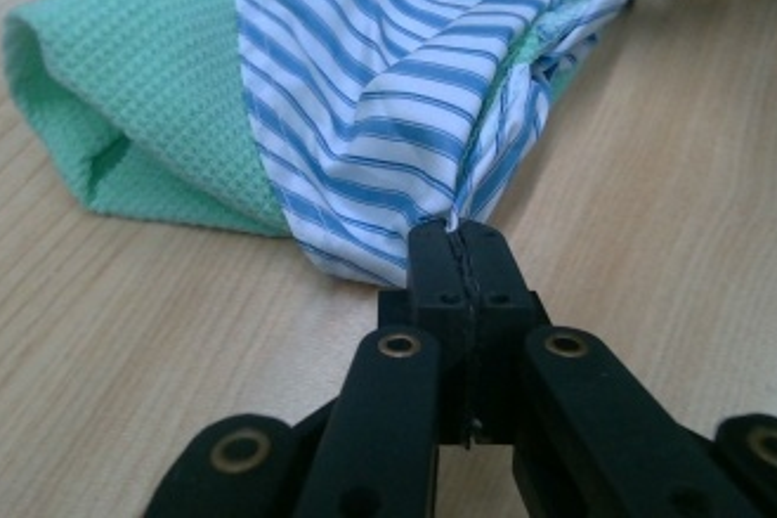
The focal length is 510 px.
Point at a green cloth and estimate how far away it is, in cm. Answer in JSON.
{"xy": [119, 48], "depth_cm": 9.5}
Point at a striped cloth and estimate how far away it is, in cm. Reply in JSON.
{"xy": [412, 112], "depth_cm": 9.9}
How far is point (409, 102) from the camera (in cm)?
10.0
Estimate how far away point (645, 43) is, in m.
0.16
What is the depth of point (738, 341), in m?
0.12
